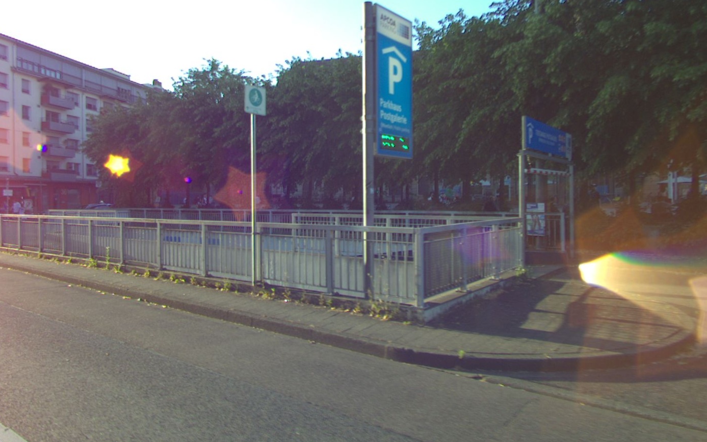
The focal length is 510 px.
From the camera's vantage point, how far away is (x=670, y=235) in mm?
12761

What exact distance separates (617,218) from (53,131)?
57421mm

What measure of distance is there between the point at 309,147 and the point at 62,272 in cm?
1290

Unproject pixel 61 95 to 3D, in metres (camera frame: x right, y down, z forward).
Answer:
(-34.59, -14.51, 56.16)

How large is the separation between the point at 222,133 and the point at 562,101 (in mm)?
15368

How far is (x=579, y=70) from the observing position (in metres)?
13.0

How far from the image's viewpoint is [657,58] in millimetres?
11924

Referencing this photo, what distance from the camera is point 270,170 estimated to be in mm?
23707

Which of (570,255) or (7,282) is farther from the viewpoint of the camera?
(570,255)

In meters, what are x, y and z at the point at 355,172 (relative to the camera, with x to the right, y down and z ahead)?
(0.05, -2.22, 23.75)

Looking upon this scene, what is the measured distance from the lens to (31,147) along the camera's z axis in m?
51.9

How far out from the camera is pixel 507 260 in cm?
871

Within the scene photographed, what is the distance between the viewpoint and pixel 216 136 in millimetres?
23664

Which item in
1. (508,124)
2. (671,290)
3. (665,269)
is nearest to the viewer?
(671,290)

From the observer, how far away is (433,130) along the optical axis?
16557mm

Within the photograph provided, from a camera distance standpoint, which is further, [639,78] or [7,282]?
[639,78]

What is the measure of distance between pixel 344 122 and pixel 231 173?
6.21 metres

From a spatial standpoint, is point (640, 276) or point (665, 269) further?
point (665, 269)

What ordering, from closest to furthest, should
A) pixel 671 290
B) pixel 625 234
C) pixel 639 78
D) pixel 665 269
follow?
pixel 671 290 → pixel 665 269 → pixel 639 78 → pixel 625 234

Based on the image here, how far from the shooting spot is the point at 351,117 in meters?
19.9

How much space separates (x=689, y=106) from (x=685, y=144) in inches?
31.4

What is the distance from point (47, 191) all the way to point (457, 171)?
5376 cm

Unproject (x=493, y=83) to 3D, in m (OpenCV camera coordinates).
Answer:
(3.96, -3.86, 15.03)
